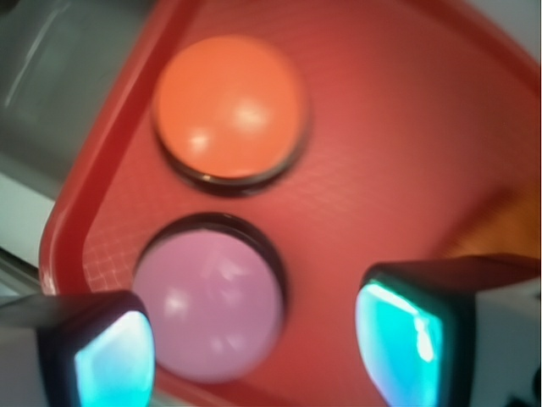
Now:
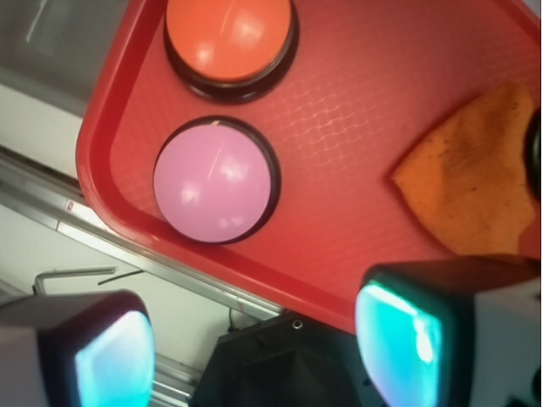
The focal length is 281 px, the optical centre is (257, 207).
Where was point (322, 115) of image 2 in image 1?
[339, 215]
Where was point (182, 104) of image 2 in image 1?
[173, 195]
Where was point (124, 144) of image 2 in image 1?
[101, 237]
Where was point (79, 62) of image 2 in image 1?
[58, 137]
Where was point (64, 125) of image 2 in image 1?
[34, 209]
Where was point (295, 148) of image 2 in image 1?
[305, 252]
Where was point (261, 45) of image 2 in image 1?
[270, 139]
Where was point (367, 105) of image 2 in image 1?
[390, 204]
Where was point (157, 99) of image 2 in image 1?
[144, 187]
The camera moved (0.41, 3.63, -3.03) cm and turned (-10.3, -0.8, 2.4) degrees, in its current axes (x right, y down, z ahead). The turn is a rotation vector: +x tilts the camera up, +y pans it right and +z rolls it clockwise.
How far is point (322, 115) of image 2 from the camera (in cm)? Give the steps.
In image 1: (339, 215)
Lens distortion: small
Corrected for the turn = (339, 215) rotated by (10.3, 0.8, -2.4) degrees = (344, 160)
Parallax in y = 160 - 115 = 45 px
Pixels from centre = 160 - 207 = -47 px
Depth = (focal length · move down - pixels from centre · move ahead) / parallax = (281 · 3.63 - (-47) · (-3.03)) / 45 = (1020.03 - 142.41) / 45 = 877.62 / 45 = 19.5 cm
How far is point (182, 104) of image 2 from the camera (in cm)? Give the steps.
In image 1: (173, 195)
Lens distortion: small
Corrected for the turn = (173, 195) rotated by (10.3, 0.8, -2.4) degrees = (174, 147)
Parallax in y = 147 - 104 = 43 px
Pixels from centre = 147 - 207 = -60 px
Depth = (focal length · move down - pixels from centre · move ahead) / parallax = (281 · 3.63 - (-60) · (-3.03)) / 43 = (1020.03 - 181.8) / 43 = 838.23 / 43 = 19.5 cm
